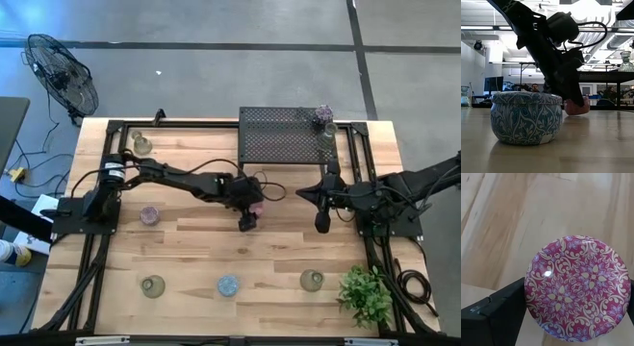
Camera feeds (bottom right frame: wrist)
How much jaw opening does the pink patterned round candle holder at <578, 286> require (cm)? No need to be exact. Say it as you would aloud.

six centimetres

